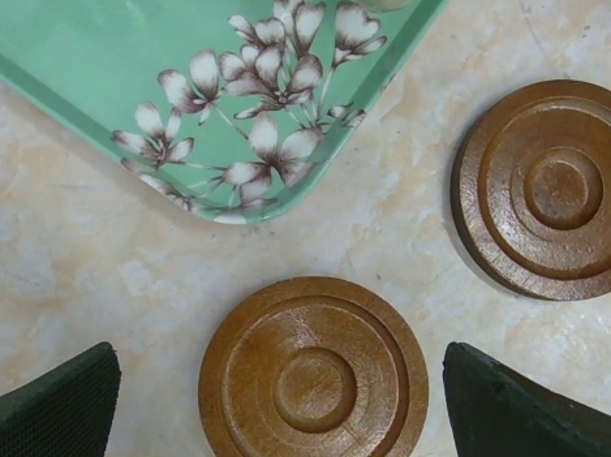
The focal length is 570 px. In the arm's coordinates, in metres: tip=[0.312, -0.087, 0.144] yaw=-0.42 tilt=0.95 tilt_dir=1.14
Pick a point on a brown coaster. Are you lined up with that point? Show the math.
Brown coaster: at (314, 375)
Spot straight below the gripper: (278, 345)
Offset right in the picture ≈ 0.018 m
Offset up in the picture ≈ -0.015 m
Picture right, in the arm's axes = (cos(yaw), sin(yaw)) = (cos(-0.42), sin(-0.42)) = (0.913, -0.408)
Picture up, in the arm's axes = (-sin(yaw), cos(yaw)) = (0.408, 0.913)
Move = offset right * picture right + offset up * picture up = 0.018 * (0.913, -0.408) + (-0.015) * (0.408, 0.913) = (0.010, -0.021) m
New position = tip + move = (0.312, -0.087) + (0.010, -0.021) = (0.322, -0.108) m
Distance to move = sqrt(0.010^2 + (-0.021)^2) = 0.023 m
Lined up (within 0.02 m)? 0.023 >= 0.02, so no
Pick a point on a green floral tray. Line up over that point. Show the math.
Green floral tray: at (215, 70)
Spot straight below the gripper: (278, 345)
Offset right in the picture ≈ -0.030 m
Offset up in the picture ≈ 0.133 m
Picture right, in the arm's axes = (cos(yaw), sin(yaw)) = (cos(-0.42), sin(-0.42)) = (0.913, -0.408)
Picture up, in the arm's axes = (-sin(yaw), cos(yaw)) = (0.408, 0.913)
Move = offset right * picture right + offset up * picture up = -0.030 * (0.913, -0.408) + 0.133 * (0.408, 0.913) = (0.027, 0.134) m
New position = tip + move = (0.312, -0.087) + (0.027, 0.134) = (0.339, 0.047) m
Distance to move = sqrt(0.027^2 + 0.134^2) = 0.137 m
Already lined up (within 0.02 m)? 0.137 >= 0.02, so no
